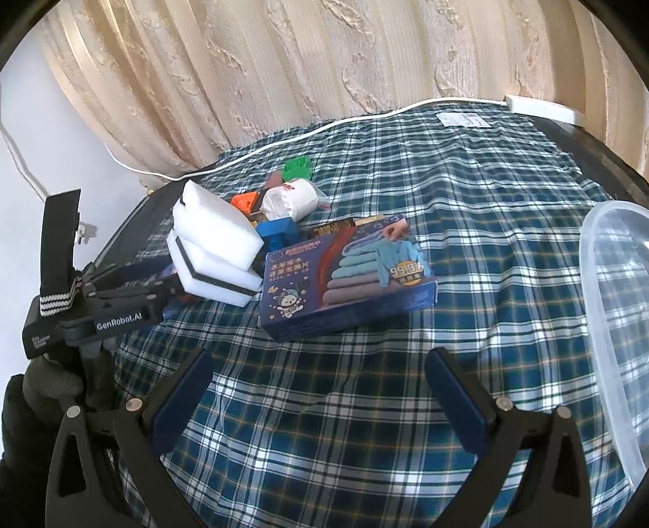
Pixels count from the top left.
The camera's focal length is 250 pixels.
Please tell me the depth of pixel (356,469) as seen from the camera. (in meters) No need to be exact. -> 0.09
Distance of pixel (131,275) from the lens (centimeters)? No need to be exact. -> 21
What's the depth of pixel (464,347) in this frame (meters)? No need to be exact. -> 0.12
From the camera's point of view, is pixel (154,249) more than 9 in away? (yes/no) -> yes
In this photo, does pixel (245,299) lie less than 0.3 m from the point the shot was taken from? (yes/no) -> yes
